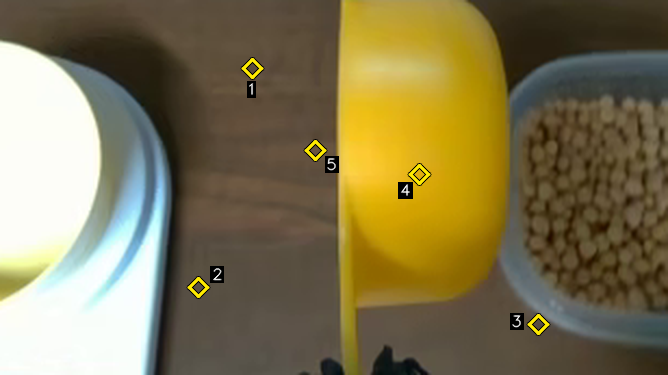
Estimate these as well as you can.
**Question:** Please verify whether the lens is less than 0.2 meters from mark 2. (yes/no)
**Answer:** no

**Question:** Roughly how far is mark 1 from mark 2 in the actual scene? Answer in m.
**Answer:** 0.123 meters

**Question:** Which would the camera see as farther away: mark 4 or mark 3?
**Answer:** mark 3

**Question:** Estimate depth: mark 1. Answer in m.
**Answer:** 0.388 meters

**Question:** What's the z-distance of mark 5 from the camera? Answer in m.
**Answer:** 0.371 meters

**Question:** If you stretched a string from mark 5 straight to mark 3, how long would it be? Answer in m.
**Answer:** 0.142 meters

